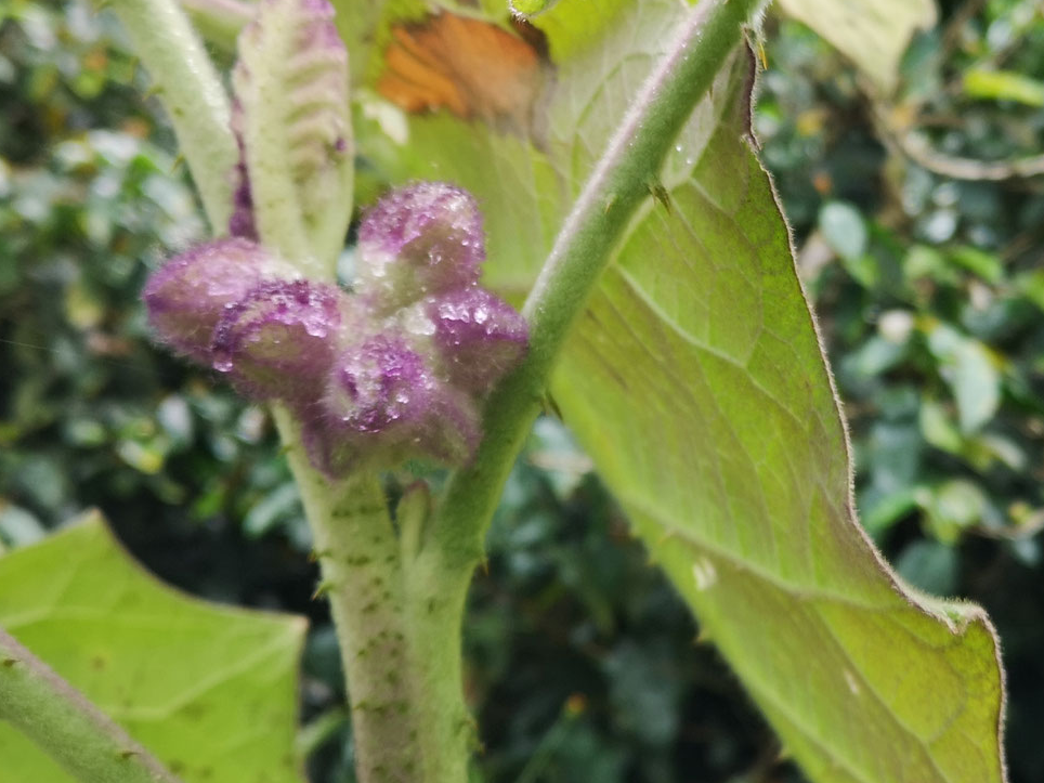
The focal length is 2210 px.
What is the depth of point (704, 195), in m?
0.270
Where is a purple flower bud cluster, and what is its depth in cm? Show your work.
Pixel: (361, 334)
Opposite edges: (152, 316), (524, 348)
Apparent span = √((524 − 152)² + (348 − 316)²) = 373 px
Physical span ≈ 4.6 cm
Distance from the camera = focal length × physical span ÷ apparent span = 2210 × 4.6 ÷ 373 = 27.3 cm
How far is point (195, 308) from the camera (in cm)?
27.6
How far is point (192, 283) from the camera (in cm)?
27.5
